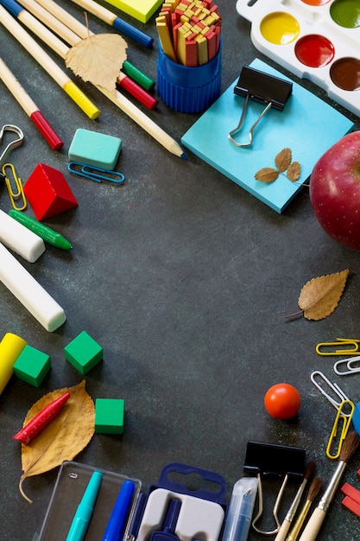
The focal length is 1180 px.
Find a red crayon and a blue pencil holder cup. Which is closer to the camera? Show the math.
Red crayon: pixel (41, 420), depth ~ 72.9 cm
Blue pencil holder cup: pixel (188, 83), depth ~ 81.0 cm
Depths: 72.9 < 81.0
Closer to the camera: red crayon
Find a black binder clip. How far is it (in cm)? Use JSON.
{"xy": [271, 468], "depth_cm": 72.2}
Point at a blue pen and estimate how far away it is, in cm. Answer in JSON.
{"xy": [120, 512], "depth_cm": 69.7}
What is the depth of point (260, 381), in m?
0.750
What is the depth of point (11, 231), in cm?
78.3
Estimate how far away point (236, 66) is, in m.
0.853
